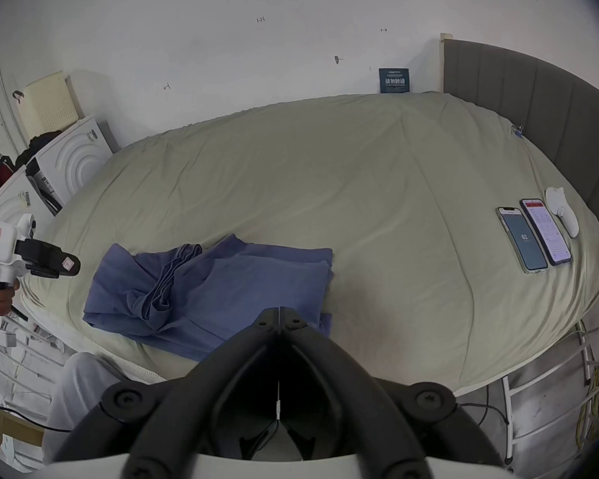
Please report the distance between the lens and the spot at (242, 110). (Unit: centimetres) Tell me briefly.
=> Looks like 106.1 centimetres.
What distance is the spot at (409, 226) from the camera at, in centimetres? Tell me briefly.
=> I'd say 32.9 centimetres.
Straight-line distance, the spot at (166, 96) to the spot at (417, 66), in centimetres? Tell me briefly.
=> The distance is about 146.8 centimetres.
